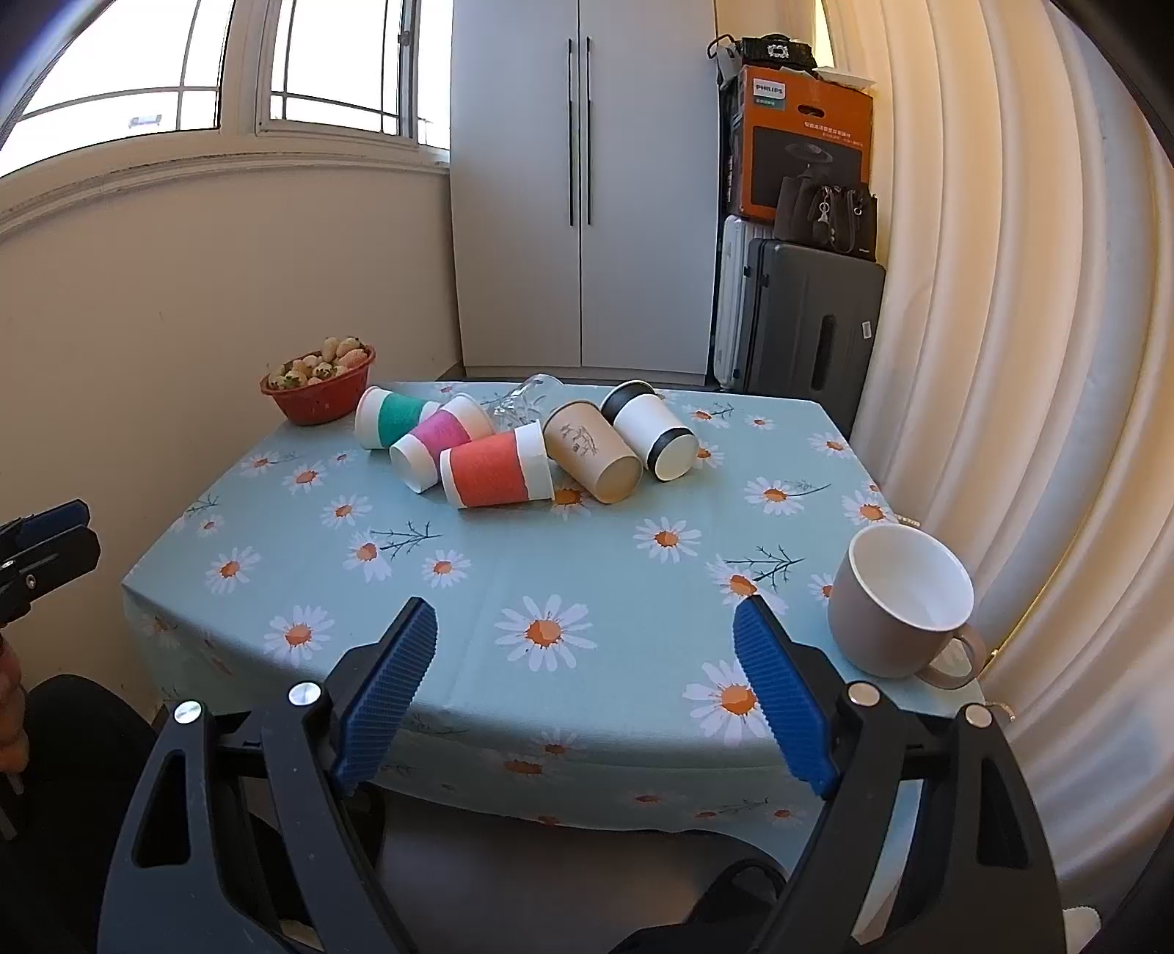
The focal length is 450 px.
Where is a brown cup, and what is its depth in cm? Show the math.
Location: (585, 445)
Endpoints: (556, 411), (626, 496)
Span in the image = sqrt((626 - 556)^2 + (496 - 411)^2) = 110 px
Actual span ≈ 10.3 cm
Distance from the camera = focal length * actual span / span in the image = 450 * 10.3 / 110 = 42.1 cm
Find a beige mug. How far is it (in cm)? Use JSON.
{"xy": [902, 594], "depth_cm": 26.2}
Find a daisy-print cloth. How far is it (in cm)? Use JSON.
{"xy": [585, 690], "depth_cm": 25.1}
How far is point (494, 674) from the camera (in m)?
0.260
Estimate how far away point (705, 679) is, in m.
0.254
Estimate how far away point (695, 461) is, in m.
0.467
